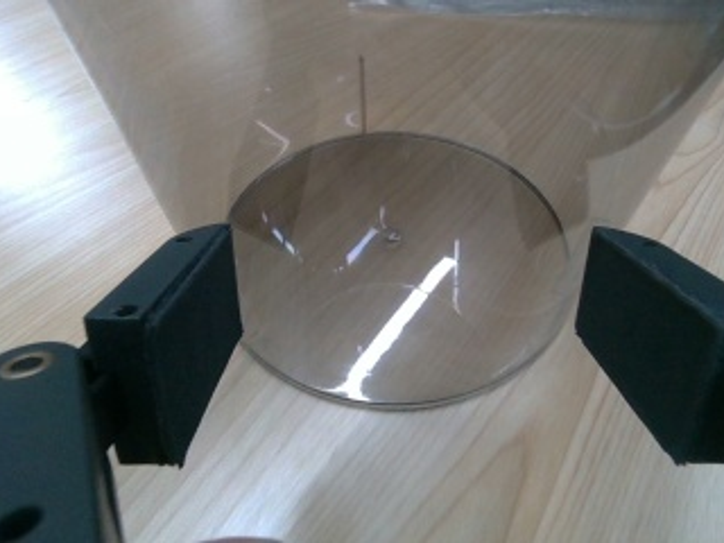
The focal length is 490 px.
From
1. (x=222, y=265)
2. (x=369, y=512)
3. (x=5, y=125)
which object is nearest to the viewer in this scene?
(x=222, y=265)

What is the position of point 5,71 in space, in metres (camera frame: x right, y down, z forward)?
(-0.209, -0.118, 0.295)

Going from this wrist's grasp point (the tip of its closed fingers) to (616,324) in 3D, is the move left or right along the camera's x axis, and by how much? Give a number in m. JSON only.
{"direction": "right", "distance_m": 0.041}

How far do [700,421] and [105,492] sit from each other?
8.3 centimetres

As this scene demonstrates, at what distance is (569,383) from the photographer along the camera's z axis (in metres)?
0.157

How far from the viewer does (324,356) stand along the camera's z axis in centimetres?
16.3

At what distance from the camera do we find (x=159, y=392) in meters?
0.075

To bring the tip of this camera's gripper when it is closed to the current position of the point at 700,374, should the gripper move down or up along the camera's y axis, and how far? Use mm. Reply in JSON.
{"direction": "down", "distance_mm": 20}

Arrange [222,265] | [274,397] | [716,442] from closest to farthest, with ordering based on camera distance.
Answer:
[716,442]
[222,265]
[274,397]

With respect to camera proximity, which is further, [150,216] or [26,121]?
[26,121]

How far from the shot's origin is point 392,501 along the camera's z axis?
0.449ft

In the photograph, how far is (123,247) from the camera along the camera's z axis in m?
0.202

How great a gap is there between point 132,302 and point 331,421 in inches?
3.56

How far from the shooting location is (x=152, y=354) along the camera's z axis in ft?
0.240

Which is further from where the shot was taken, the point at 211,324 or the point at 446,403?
the point at 446,403

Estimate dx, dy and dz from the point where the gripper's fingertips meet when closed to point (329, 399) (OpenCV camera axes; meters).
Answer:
(-0.020, 0.045, 0.049)

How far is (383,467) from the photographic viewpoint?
0.143 m

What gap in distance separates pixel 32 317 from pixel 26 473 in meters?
0.153

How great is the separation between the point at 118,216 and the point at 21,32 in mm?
209

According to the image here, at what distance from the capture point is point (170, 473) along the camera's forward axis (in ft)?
0.473

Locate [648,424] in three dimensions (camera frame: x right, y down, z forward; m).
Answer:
(0.051, 0.027, 0.085)

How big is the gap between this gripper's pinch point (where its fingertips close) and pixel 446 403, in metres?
0.068

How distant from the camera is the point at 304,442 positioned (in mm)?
148

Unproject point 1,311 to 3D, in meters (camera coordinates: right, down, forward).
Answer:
(-0.132, 0.014, 0.184)

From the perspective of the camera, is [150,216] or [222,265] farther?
[150,216]

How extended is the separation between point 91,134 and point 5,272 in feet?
0.294
